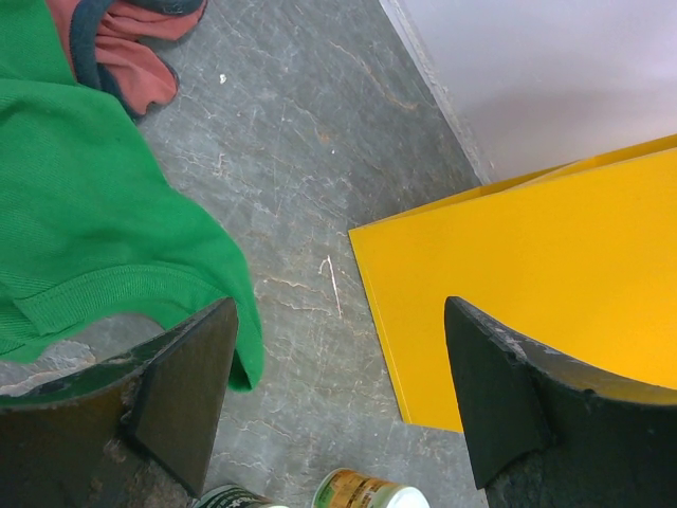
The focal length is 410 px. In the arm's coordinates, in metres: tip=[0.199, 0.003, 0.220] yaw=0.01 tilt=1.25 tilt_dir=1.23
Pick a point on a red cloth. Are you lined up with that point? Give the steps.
Red cloth: at (144, 78)
Going straight down, the gripper lands at: (129, 327)
Offset right in the picture: about -0.019 m, ignoring height (the point only appears right of the landing spot because of the viewpoint)
Offset up in the picture: about 0.175 m
Picture right, in the arm's axes = (cos(yaw), sin(yaw)) = (cos(0.01), sin(0.01)) = (1.000, 0.010)
Picture up, in the arm's axes = (-sin(yaw), cos(yaw)) = (-0.010, 1.000)
Move = offset right * picture right + offset up * picture up = -0.019 * (1.000, 0.010) + 0.175 * (-0.010, 1.000) = (-0.021, 0.175) m
Target = tip + move = (0.199, 0.003) + (-0.021, 0.175) = (0.178, 0.178) m
Distance to move = sqrt((-0.021)^2 + 0.175^2) = 0.176 m
Lined up (within 0.02 m)? 0.176 >= 0.02, so no
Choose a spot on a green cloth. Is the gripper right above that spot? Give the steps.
Green cloth: at (102, 240)
Going straight down, the gripper lands at: (129, 327)
Offset right in the picture: about -0.033 m
Offset up in the picture: about 0.051 m
Picture right, in the arm's axes = (cos(yaw), sin(yaw)) = (cos(0.01), sin(0.01)) = (1.000, 0.010)
Picture up, in the arm's axes = (-sin(yaw), cos(yaw)) = (-0.010, 1.000)
Move = offset right * picture right + offset up * picture up = -0.033 * (1.000, 0.010) + 0.051 * (-0.010, 1.000) = (-0.034, 0.051) m
Target = tip + move = (0.199, 0.003) + (-0.034, 0.051) = (0.165, 0.054) m
Distance to move = sqrt((-0.034)^2 + 0.051^2) = 0.061 m
Lined up (within 0.02 m)? 0.061 >= 0.02, so no
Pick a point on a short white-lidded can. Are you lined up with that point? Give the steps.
Short white-lidded can: at (344, 489)
Going straight down, the gripper lands at: (129, 327)
Offset right in the picture: about 0.190 m
Offset up in the picture: about -0.143 m
Picture right, in the arm's axes = (cos(yaw), sin(yaw)) = (cos(0.01), sin(0.01)) = (1.000, 0.010)
Picture up, in the arm's axes = (-sin(yaw), cos(yaw)) = (-0.010, 1.000)
Move = offset right * picture right + offset up * picture up = 0.190 * (1.000, 0.010) + (-0.143) * (-0.010, 1.000) = (0.191, -0.141) m
Target = tip + move = (0.199, 0.003) + (0.191, -0.141) = (0.390, -0.138) m
Distance to move = sqrt(0.191^2 + (-0.141)^2) = 0.237 m
Lined up (within 0.02 m)? 0.237 >= 0.02, so no
